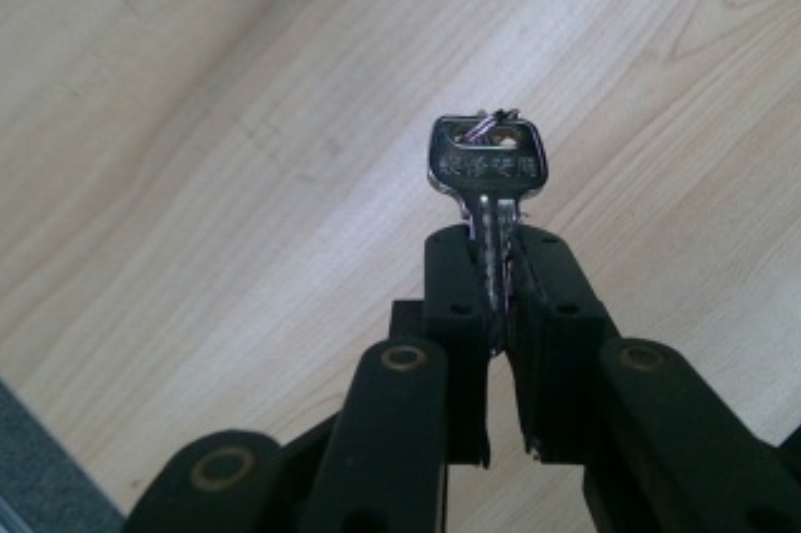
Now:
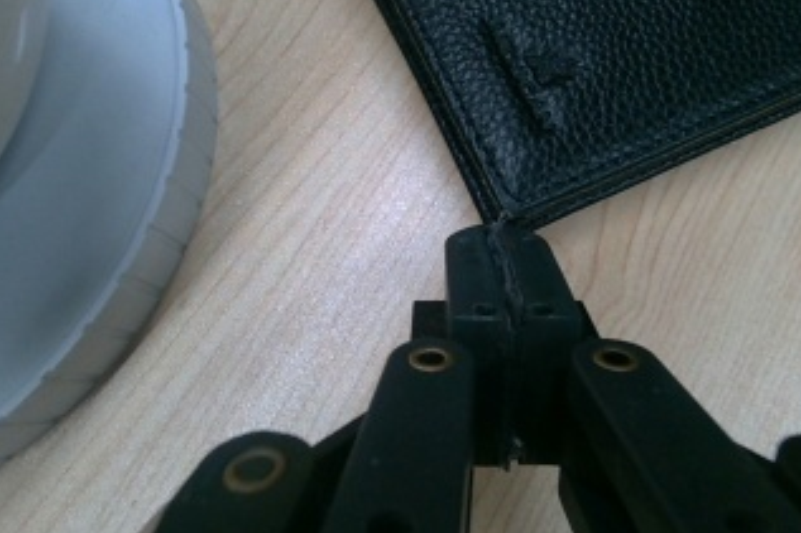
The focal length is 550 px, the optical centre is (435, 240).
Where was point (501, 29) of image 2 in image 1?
out of view
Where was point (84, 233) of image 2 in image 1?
out of view
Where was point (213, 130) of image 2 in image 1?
out of view
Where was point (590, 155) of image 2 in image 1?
out of view
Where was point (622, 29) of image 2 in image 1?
out of view
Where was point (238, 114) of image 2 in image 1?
out of view
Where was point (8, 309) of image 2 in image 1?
out of view
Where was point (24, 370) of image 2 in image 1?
out of view
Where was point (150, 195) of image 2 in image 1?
out of view
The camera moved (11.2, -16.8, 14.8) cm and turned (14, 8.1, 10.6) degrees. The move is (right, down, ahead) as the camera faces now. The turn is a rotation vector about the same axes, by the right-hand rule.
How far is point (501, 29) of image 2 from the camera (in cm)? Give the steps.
In image 1: out of view, so can't triangulate
Depth ~ 11.4 cm
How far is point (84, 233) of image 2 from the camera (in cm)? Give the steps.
In image 1: out of view, so can't triangulate
Depth ~ 10.3 cm
